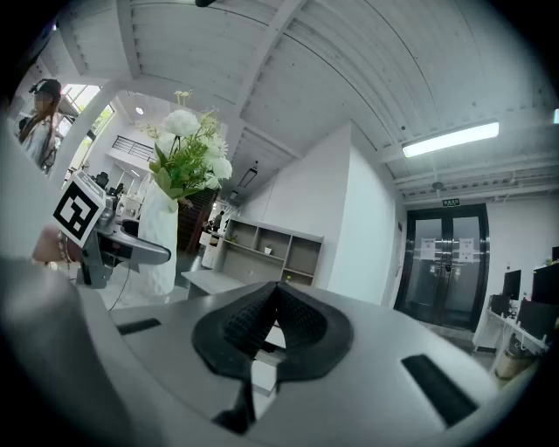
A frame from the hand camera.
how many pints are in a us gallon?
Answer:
8 pints
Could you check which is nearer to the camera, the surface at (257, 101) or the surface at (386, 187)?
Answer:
the surface at (257, 101)
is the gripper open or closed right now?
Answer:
partly open, tips close together
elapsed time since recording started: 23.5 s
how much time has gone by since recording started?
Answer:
23.5 seconds
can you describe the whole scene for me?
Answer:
a wide fisheye view looks out over a gripper with black fingers in a bright white indoor space. on the left there's a white vase of white flowers with green leaves, a square black and white marker, and a person in a dark cap. farther back are grey shelves, dark double doors and a desk with monitors on the right.
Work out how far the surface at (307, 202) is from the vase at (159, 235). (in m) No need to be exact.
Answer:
1.5 meters
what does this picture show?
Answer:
it's a fisheye view from a gripper in a white office-like room, with a vase of white flowers on the left and dark glass doors on the right.
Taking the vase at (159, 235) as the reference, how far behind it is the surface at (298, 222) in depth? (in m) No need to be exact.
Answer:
1.5 meters
